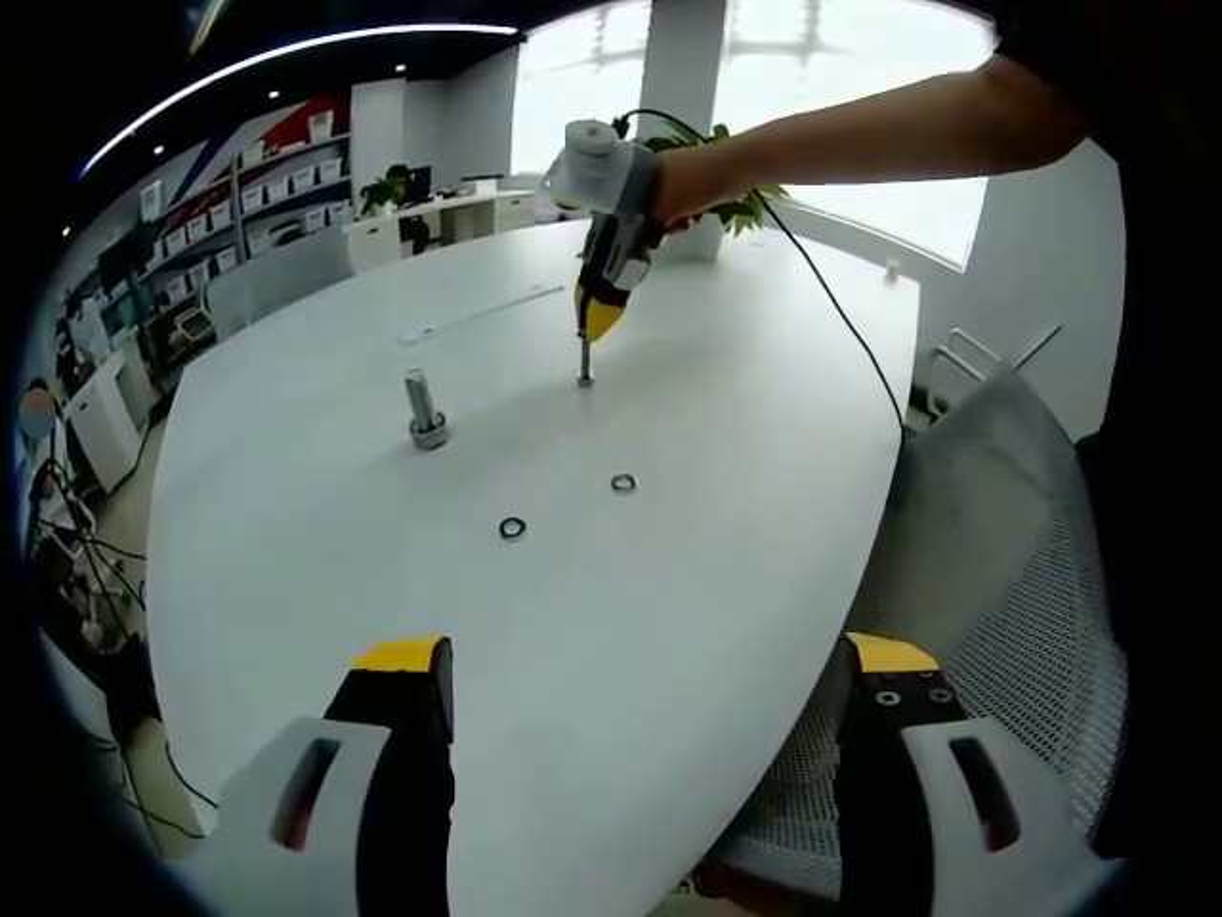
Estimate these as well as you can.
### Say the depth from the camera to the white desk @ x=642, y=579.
0.244m

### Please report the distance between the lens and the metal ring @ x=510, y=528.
0.265m

